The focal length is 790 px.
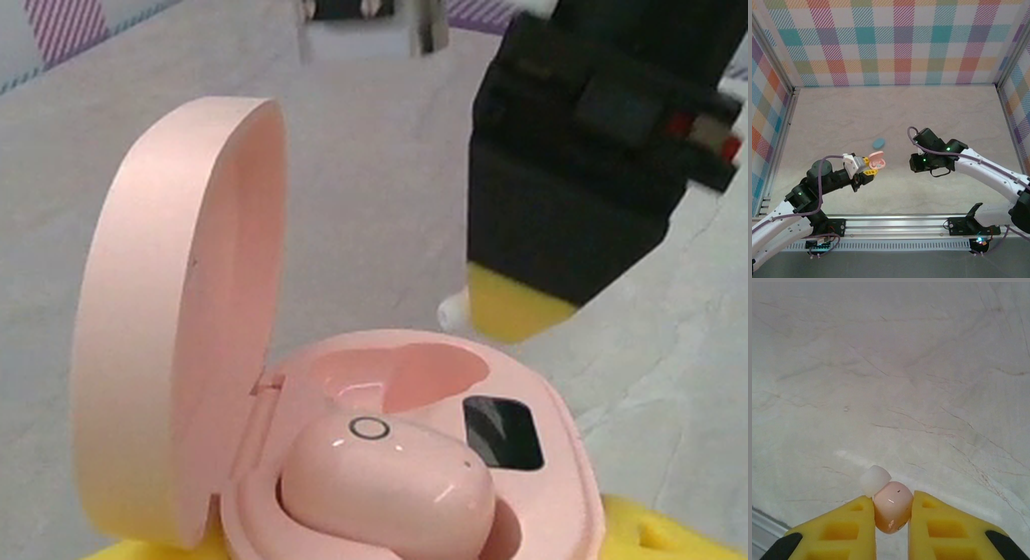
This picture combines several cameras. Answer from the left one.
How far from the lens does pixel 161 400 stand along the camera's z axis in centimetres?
5.9

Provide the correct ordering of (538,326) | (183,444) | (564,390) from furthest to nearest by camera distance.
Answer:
(564,390) > (538,326) > (183,444)

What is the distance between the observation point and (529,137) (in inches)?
8.41

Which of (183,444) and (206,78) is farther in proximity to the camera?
(206,78)

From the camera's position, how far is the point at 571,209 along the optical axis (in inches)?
8.37

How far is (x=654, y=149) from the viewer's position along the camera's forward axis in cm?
19.3

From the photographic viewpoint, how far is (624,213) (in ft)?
0.687

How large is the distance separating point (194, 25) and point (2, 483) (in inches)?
21.86

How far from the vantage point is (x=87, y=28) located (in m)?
0.804

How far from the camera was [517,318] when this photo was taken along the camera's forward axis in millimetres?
238

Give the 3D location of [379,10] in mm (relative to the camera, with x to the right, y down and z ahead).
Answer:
(2, -75, 218)

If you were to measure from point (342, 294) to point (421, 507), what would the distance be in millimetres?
398

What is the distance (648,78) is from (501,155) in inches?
1.77

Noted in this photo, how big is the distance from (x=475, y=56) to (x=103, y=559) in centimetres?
69.1

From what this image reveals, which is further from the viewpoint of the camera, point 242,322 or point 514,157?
point 514,157

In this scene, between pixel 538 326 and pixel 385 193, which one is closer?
pixel 538 326

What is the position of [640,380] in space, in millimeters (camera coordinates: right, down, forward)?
(138, 52, 404)

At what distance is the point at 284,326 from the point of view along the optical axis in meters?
0.451

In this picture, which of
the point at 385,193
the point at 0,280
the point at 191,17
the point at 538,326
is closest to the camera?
the point at 538,326

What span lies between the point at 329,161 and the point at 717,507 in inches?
14.03

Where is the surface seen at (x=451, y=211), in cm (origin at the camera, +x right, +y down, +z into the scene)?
(5.2, -4.6, 52.8)

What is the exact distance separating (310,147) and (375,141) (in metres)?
0.049

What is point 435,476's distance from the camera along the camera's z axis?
0.240 ft
